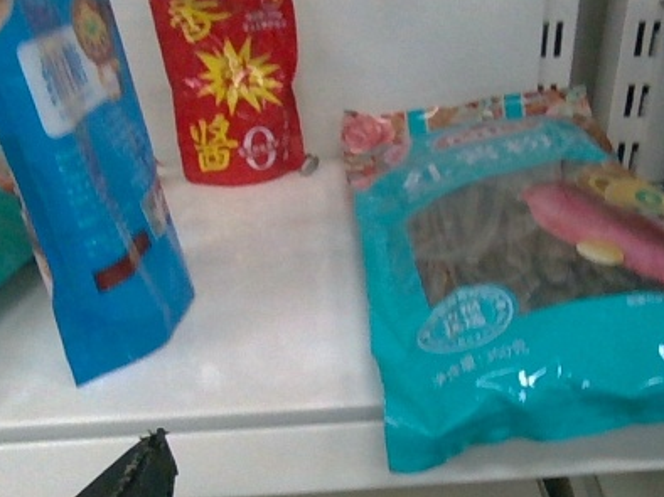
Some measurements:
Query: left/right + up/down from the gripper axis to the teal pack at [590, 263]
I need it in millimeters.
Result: right: 81, then down: 60
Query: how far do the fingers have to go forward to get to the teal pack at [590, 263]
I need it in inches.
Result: 7.3
